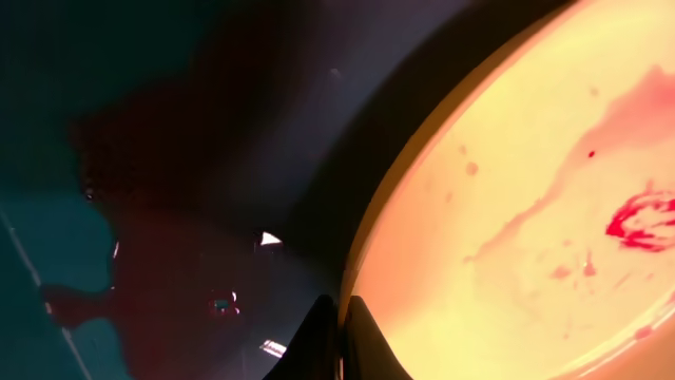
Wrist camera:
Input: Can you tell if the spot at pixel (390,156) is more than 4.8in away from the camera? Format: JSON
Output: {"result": false}
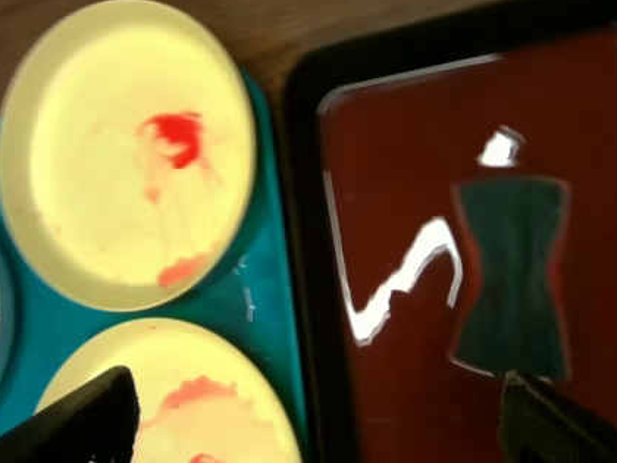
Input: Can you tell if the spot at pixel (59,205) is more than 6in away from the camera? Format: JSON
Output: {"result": true}
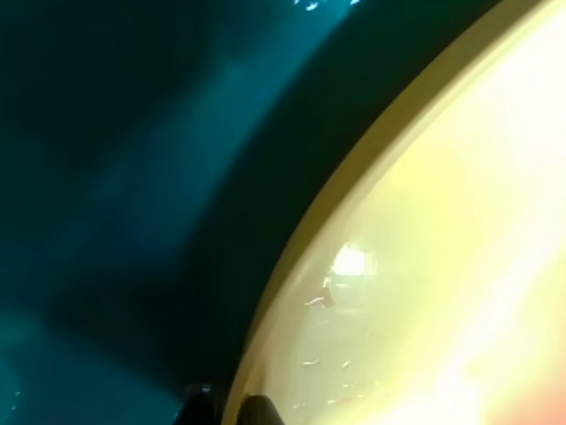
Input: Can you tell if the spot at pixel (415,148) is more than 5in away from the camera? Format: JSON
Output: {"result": false}
